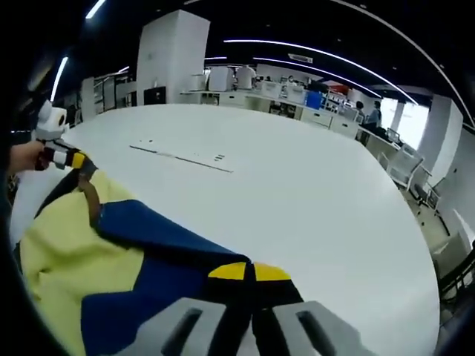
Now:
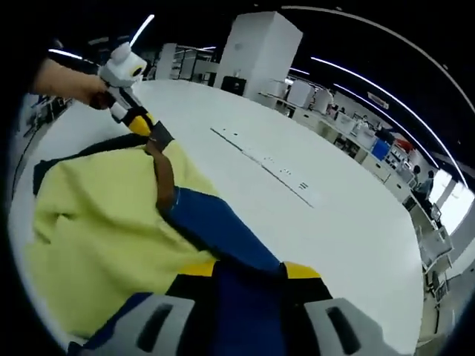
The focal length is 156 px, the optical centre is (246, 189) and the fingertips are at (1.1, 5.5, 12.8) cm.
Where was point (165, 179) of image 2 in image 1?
[92, 202]
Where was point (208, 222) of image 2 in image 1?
[129, 221]
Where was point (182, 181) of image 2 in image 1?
[105, 198]
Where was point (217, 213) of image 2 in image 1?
[134, 212]
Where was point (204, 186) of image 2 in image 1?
[122, 195]
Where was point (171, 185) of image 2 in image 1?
[97, 204]
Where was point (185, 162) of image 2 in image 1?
[108, 183]
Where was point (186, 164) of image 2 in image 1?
[109, 184]
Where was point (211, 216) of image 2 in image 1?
[131, 216]
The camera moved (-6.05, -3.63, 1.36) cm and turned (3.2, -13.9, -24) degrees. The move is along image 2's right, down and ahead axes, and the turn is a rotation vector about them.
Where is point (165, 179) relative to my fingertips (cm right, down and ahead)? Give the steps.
Same point in image 1: (92, 202)
Lens distortion: too large to triangulate
Depth ≈ 16.3 cm
Right of the camera ≈ -9.3 cm
Down from the camera ≈ -1.2 cm
Offset = (right, down, depth) - fingertips = (-9.3, -1.2, 16.3) - (1.1, 5.5, 12.8) = (-10.4, -6.7, 3.5) cm
Would the fingertips close on that exact spot? no
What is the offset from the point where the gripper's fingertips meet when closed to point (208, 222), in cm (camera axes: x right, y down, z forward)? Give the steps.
Same point in image 1: (129, 221)
Lens distortion: too large to triangulate
Depth ≈ 13.9 cm
Right of the camera = (x - centre x) · depth / focal length = (208 - 246) · 13.9 / 156 = -3.4 cm
Down from the camera = (y - centre y) · depth / focal length = (222 - 189) · 13.9 / 156 = 2.9 cm
Offset = (right, down, depth) - fingertips = (-3.4, 2.9, 13.9) - (1.1, 5.5, 12.8) = (-4.5, -2.6, 1.1) cm
Would the fingertips close on that exact spot? no
